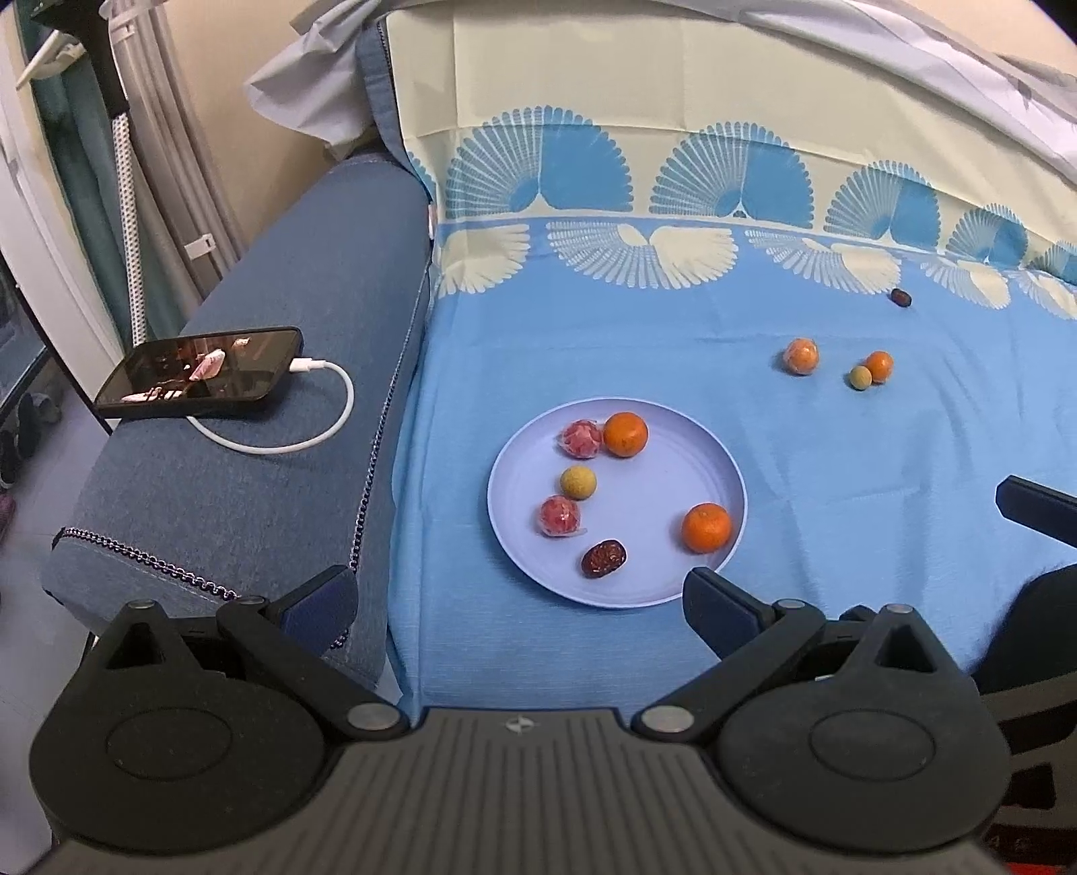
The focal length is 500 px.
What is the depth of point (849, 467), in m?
0.39
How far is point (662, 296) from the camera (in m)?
0.58
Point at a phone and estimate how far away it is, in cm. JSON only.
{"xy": [202, 380], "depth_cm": 27.4}
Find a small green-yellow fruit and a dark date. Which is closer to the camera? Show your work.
Small green-yellow fruit: at (860, 376), depth ≈ 44.4 cm
Dark date: at (604, 557), depth ≈ 34.1 cm
Depths: 34.1 < 44.4
Closer: dark date
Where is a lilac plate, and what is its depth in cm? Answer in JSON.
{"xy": [707, 465], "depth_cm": 39.9}
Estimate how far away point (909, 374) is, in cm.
45.5
